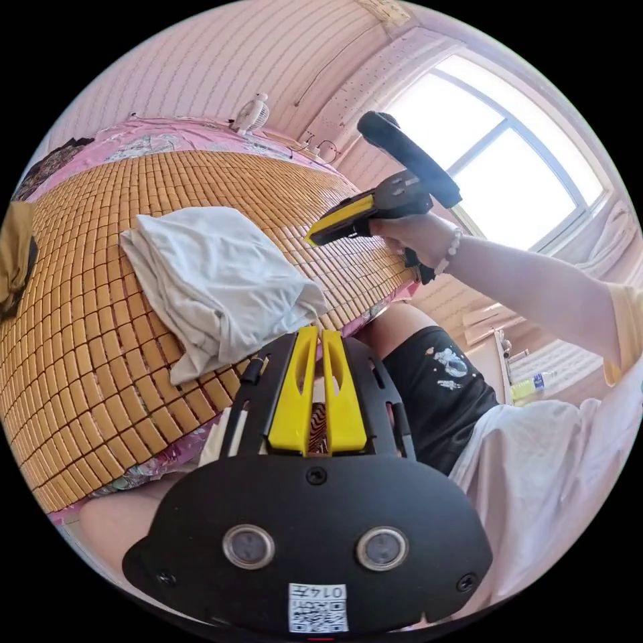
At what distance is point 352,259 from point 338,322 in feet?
0.831

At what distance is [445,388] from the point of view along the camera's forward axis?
292 mm

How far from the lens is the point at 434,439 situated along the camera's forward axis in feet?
0.795

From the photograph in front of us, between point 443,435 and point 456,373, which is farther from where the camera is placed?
point 456,373

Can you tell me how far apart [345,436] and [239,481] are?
40 mm

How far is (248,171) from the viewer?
1.665 feet

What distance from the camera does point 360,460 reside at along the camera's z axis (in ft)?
0.164

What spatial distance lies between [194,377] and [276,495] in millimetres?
214

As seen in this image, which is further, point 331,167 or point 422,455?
point 331,167

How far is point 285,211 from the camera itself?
478 mm

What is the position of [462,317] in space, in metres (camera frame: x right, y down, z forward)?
(1.346, -0.111, 1.530)

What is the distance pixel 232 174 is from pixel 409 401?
0.796 meters

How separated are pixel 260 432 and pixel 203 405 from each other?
0.189 meters

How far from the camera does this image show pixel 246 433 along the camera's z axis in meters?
0.061

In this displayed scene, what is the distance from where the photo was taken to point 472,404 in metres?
0.252

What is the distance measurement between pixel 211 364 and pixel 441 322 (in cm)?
200.5

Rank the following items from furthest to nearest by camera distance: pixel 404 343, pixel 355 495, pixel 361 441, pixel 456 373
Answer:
pixel 404 343 → pixel 456 373 → pixel 361 441 → pixel 355 495

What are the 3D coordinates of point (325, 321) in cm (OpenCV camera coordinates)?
(0.4, -1.4, 35.9)

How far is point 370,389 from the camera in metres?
0.080

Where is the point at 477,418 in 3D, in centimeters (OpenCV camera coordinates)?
(25.8, 15.1, 23.1)

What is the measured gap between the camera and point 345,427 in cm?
6.5

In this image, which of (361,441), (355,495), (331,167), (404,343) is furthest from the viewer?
(331,167)

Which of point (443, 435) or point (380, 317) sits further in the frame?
point (380, 317)
